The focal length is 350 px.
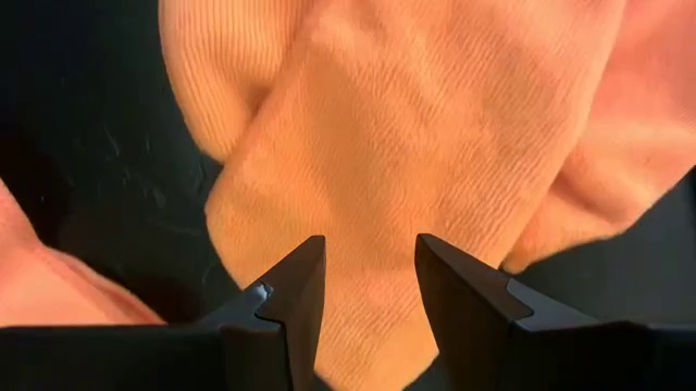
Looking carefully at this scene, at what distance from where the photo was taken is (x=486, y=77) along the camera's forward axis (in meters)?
0.133

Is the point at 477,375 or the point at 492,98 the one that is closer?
the point at 477,375

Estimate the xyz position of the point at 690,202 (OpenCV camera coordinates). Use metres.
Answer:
(0.189, 0.004, 0.192)

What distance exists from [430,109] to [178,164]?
114 millimetres

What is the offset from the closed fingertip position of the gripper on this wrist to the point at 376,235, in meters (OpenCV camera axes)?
(0.003, -0.002, 0.038)

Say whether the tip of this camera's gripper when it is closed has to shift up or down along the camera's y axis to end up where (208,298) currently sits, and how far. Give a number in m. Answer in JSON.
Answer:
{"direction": "down", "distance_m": 0.033}

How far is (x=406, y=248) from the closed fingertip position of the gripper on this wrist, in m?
0.041

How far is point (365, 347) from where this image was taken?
0.511 ft

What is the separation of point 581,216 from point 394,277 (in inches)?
3.34

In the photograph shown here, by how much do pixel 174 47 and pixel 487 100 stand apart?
118 mm

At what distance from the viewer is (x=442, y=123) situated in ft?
0.447

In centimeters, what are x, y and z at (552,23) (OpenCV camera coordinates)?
(7.7, -6.4, 13.1)

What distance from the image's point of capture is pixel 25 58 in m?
0.152

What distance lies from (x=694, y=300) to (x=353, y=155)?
22.2 centimetres

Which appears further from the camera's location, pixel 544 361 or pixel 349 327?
pixel 349 327

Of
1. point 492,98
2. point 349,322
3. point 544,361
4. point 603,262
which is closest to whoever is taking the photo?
point 544,361

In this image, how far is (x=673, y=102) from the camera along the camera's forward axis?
14.6 centimetres

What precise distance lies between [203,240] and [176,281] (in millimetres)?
25

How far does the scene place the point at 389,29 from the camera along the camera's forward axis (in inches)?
5.14

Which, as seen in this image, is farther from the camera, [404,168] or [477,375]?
[404,168]

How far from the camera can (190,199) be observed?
0.547 ft

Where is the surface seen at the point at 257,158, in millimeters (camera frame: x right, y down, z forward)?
(-36, -15, 145)

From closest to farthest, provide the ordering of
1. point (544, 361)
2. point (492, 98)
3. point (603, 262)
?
point (544, 361)
point (492, 98)
point (603, 262)

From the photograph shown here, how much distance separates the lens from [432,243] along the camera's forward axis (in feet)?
0.321

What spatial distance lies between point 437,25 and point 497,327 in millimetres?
110

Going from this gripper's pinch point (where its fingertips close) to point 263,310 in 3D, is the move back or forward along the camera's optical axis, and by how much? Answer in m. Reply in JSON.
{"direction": "back", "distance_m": 0.047}

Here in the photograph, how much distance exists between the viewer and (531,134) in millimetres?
136
